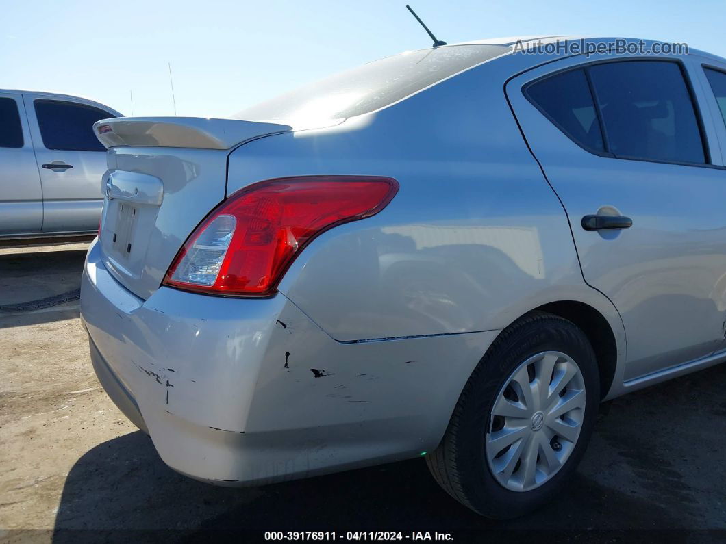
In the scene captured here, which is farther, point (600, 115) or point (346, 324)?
point (600, 115)

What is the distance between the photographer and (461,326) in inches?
69.8

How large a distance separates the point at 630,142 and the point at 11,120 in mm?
5735

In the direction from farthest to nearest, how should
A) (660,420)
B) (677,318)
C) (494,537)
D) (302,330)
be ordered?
(660,420)
(677,318)
(494,537)
(302,330)

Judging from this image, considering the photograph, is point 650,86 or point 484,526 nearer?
point 484,526

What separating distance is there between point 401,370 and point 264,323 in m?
0.41

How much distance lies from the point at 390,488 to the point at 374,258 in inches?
42.8

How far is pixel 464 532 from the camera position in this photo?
2084 millimetres

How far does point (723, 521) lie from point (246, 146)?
77.4 inches

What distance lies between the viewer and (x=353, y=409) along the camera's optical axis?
5.57 feet

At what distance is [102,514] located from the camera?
219cm

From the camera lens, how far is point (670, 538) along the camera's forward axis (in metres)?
2.07

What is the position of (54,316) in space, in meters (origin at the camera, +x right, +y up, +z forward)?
(-2.21, -0.32, 4.65)

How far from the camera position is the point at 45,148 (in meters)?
6.22

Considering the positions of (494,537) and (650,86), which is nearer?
(494,537)

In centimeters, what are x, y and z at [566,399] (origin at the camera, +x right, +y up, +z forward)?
(68, -43, 217)

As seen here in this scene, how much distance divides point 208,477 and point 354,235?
71 centimetres

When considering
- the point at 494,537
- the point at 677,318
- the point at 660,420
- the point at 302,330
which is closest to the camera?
the point at 302,330

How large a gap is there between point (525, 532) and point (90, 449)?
173cm

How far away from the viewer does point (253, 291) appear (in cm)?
157

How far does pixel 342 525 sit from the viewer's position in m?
2.12

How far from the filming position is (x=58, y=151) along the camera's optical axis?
20.6ft

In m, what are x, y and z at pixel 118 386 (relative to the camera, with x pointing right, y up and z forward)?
(-0.74, -0.34, 1.95)
